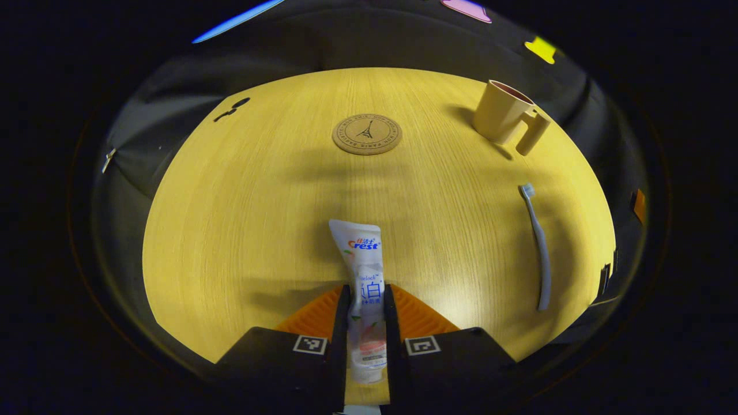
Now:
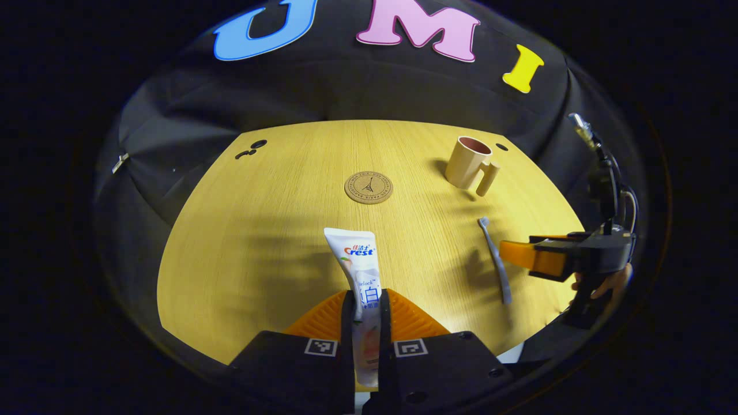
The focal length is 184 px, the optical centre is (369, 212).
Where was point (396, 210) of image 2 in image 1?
[406, 163]
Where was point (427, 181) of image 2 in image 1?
[449, 128]
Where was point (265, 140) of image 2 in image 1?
[248, 98]
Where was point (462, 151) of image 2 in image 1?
[497, 95]
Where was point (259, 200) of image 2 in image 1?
[227, 163]
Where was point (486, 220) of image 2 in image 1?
[530, 189]
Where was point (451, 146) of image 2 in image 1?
[477, 94]
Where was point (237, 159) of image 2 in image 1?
[216, 121]
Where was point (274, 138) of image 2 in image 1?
[257, 94]
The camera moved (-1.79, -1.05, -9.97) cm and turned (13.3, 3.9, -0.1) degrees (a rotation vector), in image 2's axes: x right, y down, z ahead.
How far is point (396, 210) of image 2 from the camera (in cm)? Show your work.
Match in image 1: (406, 163)
Lens distortion: too large to triangulate
Depth by eye ~ 31.2 cm
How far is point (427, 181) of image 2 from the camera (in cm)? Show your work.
Match in image 1: (449, 128)
Lens distortion: too large to triangulate
Depth by eye ~ 37.2 cm
